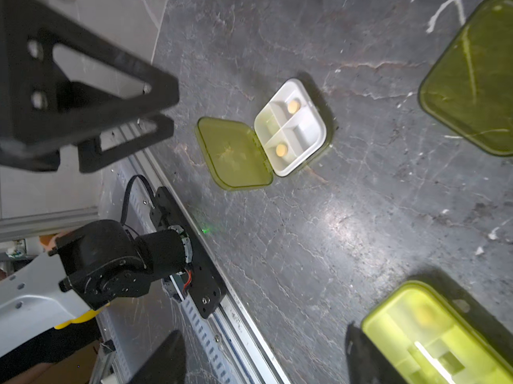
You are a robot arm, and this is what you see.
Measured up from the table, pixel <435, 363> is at 1.7 cm.
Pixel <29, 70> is 19.6 cm above the table.
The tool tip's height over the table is 15.3 cm.
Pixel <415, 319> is 1.7 cm above the table.
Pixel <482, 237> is 0.0 cm above the table.
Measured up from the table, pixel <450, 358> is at 1.6 cm.
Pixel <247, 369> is 0.0 cm above the table.
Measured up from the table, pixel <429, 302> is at 1.6 cm.
